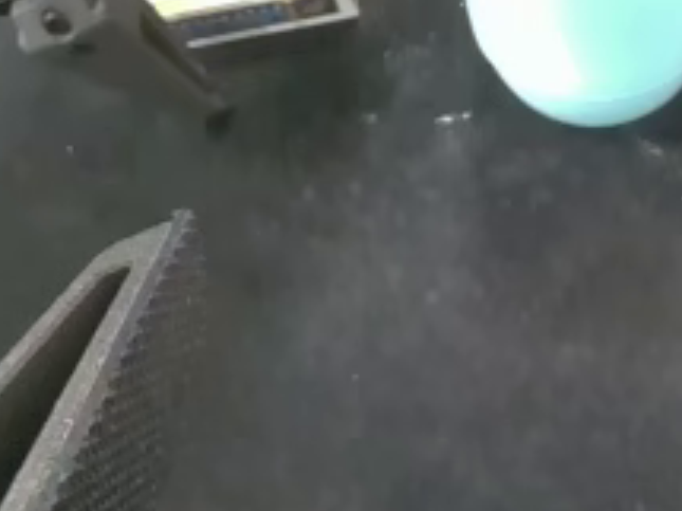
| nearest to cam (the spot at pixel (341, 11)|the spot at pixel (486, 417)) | spot at pixel (486, 417) |
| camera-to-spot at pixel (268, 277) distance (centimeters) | 31.6 |
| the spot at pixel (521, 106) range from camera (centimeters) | 32.0 |
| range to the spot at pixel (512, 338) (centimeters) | 28.7 |
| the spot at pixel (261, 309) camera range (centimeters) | 31.1 |
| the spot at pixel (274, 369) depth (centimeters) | 30.2 |
